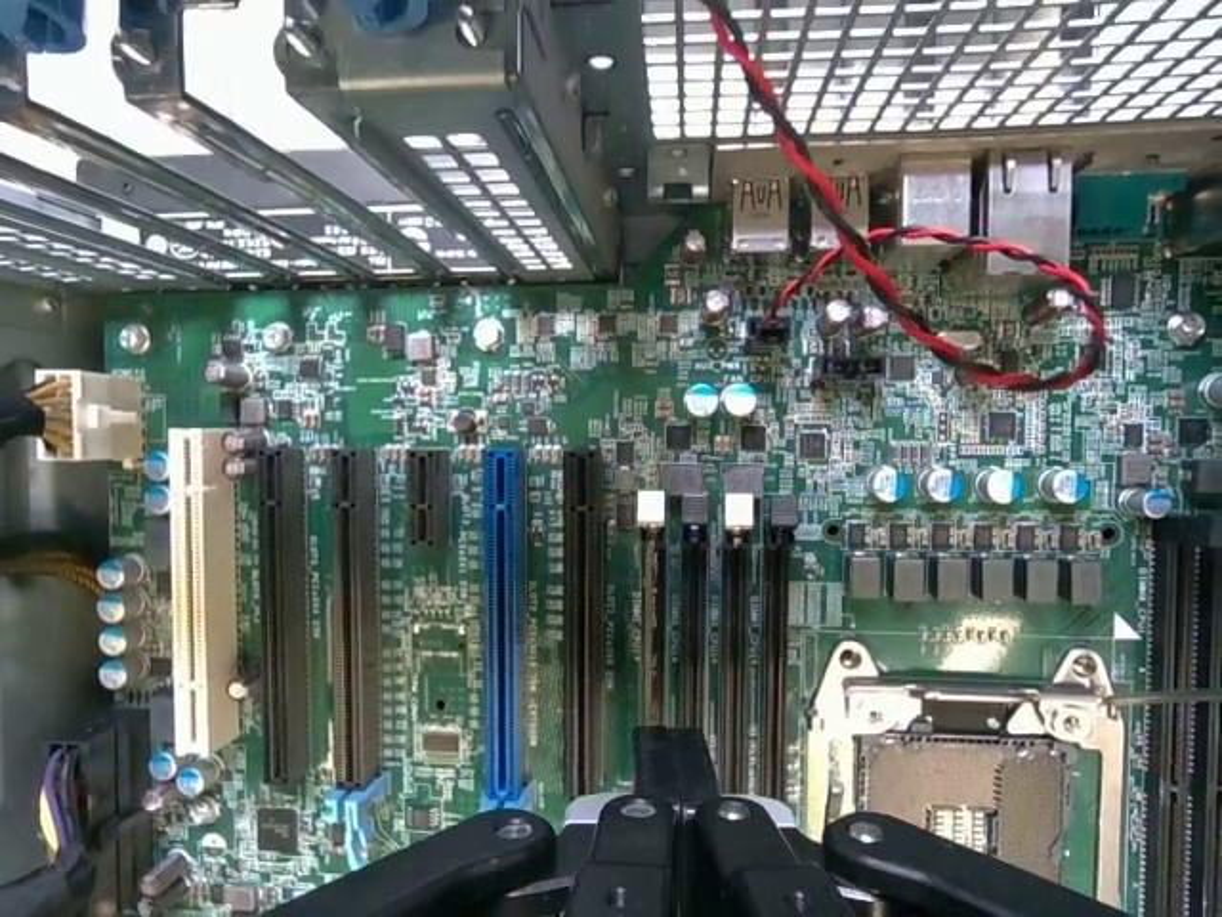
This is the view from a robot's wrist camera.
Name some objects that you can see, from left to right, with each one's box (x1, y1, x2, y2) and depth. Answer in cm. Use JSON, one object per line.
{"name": "white power connector", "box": [34, 369, 143, 462], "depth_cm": 19.1}
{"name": "silver cylindrical capacitor", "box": [95, 552, 149, 592], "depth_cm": 20.4}
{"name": "silver cylindrical capacitor", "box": [95, 586, 149, 625], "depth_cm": 20.3}
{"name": "green computer motherboard", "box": [107, 176, 1222, 915], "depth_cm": 19.9}
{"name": "white pci slot", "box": [168, 428, 239, 755], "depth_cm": 19.3}
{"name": "silver cylindrical capacitor", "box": [204, 359, 252, 392], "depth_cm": 19.4}
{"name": "black expansion slot", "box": [256, 447, 311, 783], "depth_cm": 19.6}
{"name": "black expansion slot", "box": [330, 449, 380, 787], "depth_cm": 19.8}
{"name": "blue expansion slot", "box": [481, 447, 529, 810], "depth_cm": 19.2}
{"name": "black expansion slot", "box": [563, 447, 605, 797], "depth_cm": 18.9}
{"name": "black memory slot", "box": [718, 535, 752, 793], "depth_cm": 19.1}
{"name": "black expansion slot", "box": [758, 508, 794, 800], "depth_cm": 18.9}
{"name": "silver cylindrical capacitor", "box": [815, 298, 857, 338], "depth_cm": 17.8}
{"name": "silver cylindrical capacitor", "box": [865, 464, 907, 504], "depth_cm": 18.2}
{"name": "silver cylindrical capacitor", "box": [916, 466, 962, 504], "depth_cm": 18.0}
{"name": "silver cylindrical capacitor", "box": [974, 466, 1022, 506], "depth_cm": 17.8}
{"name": "silver cylindrical capacitor", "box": [1037, 468, 1088, 506], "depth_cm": 17.7}
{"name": "silver cylindrical capacitor", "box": [1117, 487, 1174, 520], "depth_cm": 17.5}
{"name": "black expansion slot", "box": [1146, 518, 1222, 917], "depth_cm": 18.1}
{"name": "silver cylindrical capacitor", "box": [1197, 373, 1222, 409], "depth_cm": 17.9}

